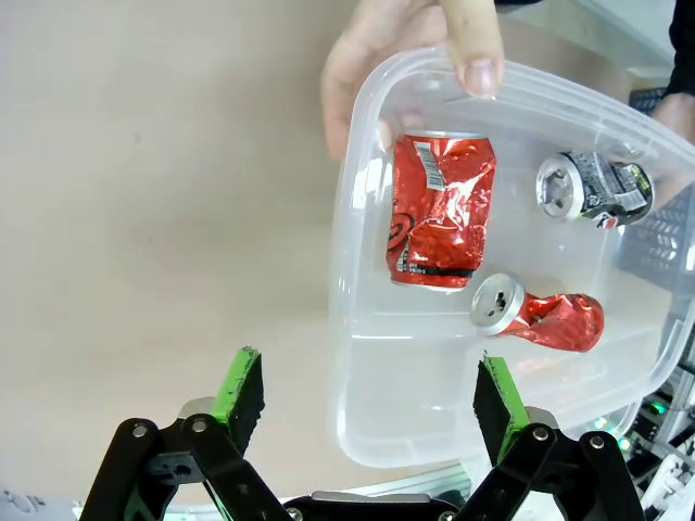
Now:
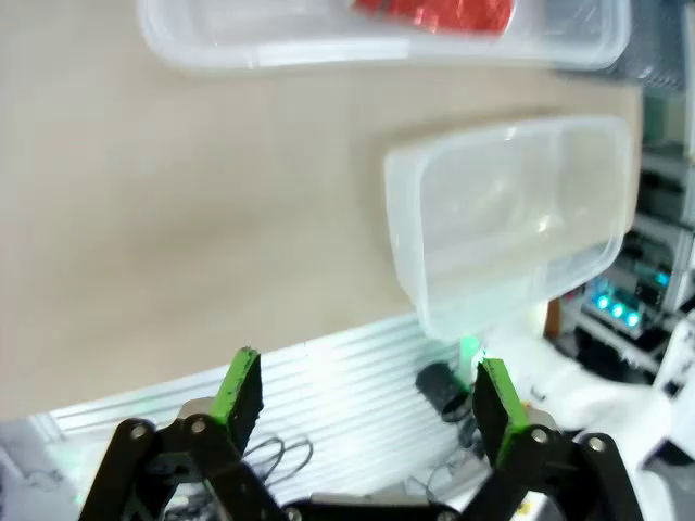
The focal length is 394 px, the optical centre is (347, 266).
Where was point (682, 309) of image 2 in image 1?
[672, 443]
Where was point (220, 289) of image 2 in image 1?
[309, 440]
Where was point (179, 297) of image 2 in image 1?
[272, 443]
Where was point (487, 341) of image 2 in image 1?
hidden
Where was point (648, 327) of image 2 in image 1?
[639, 452]
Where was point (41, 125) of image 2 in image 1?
[167, 271]
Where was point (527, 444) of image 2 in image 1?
on the gripper
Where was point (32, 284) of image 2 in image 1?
[128, 407]
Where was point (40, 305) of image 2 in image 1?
hidden
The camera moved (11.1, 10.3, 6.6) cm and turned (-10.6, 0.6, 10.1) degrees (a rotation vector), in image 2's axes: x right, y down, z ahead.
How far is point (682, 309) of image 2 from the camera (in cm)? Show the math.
Match in image 1: (672, 443)
Lens distortion: too large to triangulate
Estimated depth ≈ 118.8 cm
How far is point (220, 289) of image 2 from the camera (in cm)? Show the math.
Match in image 1: (309, 440)
Lens distortion: too large to triangulate
Estimated depth ≈ 39.2 cm
